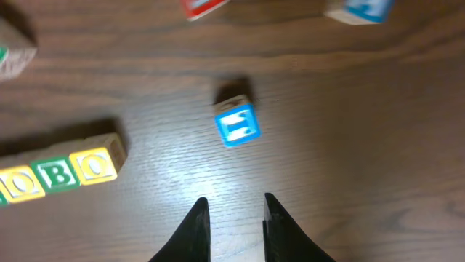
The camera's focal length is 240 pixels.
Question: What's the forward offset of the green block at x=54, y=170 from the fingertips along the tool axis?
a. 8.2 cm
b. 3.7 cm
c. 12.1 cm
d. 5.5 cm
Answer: a.

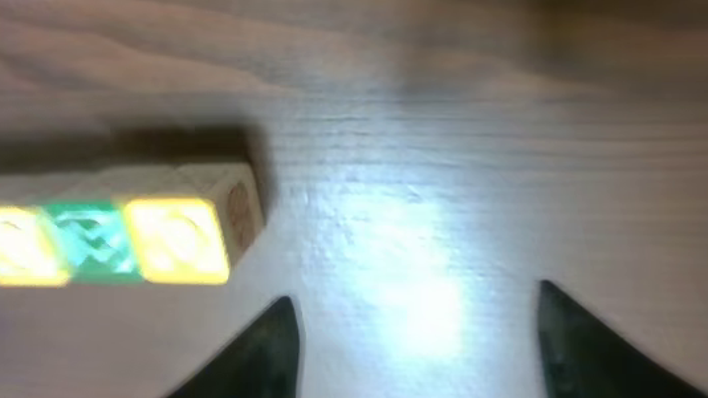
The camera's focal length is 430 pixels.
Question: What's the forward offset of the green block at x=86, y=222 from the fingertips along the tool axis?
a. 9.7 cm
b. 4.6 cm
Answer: b.

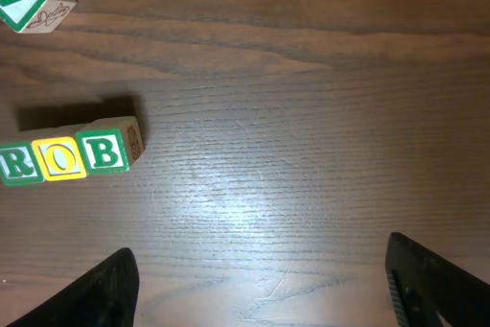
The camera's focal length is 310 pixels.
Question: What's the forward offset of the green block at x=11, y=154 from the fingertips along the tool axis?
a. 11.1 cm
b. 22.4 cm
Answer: a.

